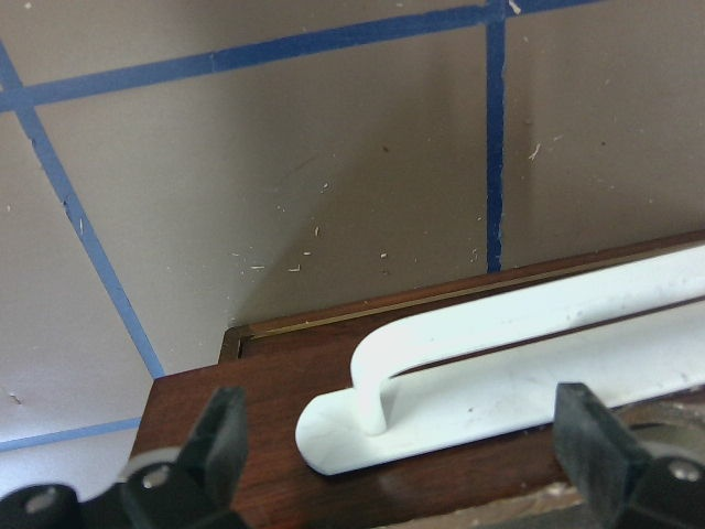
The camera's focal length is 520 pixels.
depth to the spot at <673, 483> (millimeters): 92
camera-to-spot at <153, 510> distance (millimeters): 86
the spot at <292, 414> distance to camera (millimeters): 238
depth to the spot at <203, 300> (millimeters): 329
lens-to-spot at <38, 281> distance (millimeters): 309
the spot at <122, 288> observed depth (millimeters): 318
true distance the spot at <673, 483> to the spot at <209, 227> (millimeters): 262
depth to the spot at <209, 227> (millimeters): 301
